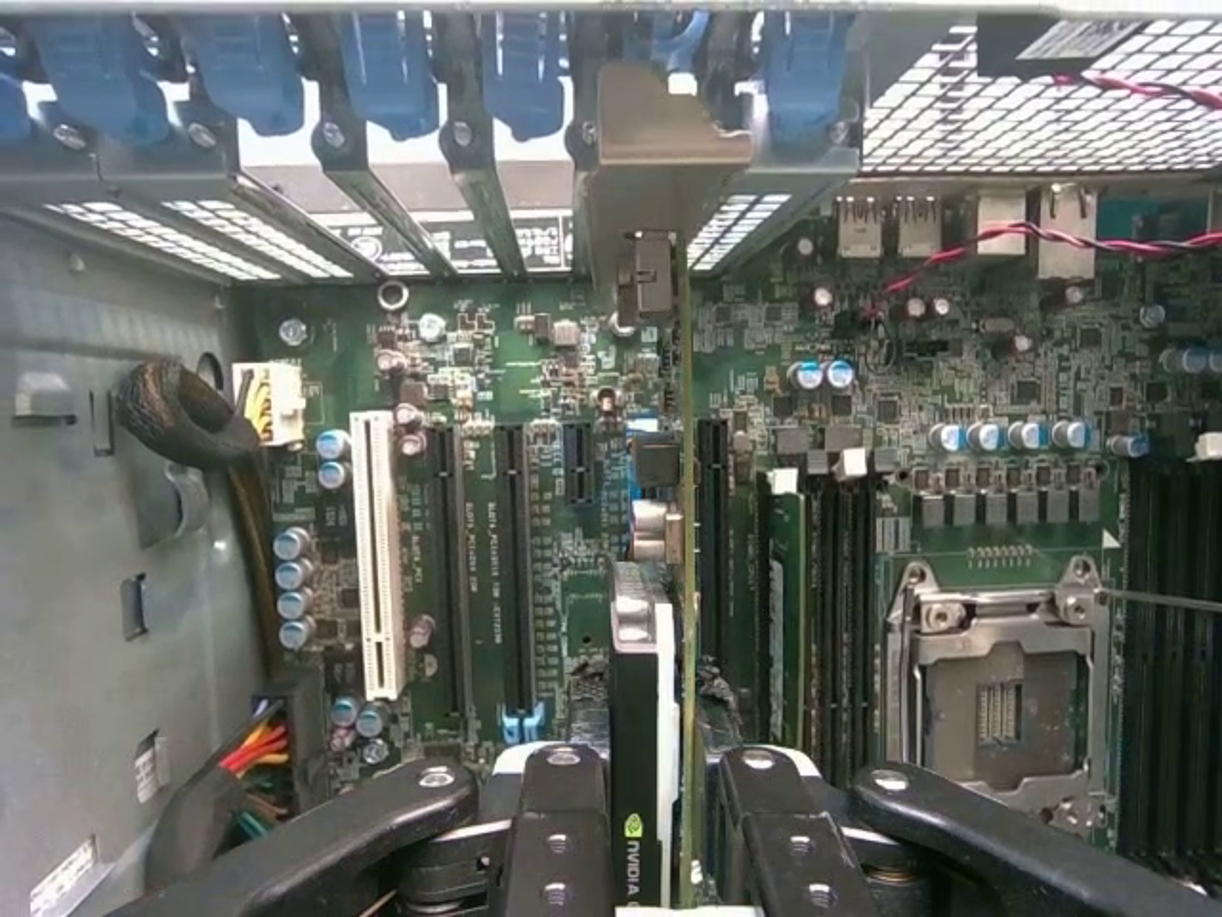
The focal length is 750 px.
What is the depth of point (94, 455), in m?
0.160
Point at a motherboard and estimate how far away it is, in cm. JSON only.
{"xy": [919, 453], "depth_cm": 23.9}
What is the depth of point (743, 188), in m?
0.133
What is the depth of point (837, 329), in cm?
23.4
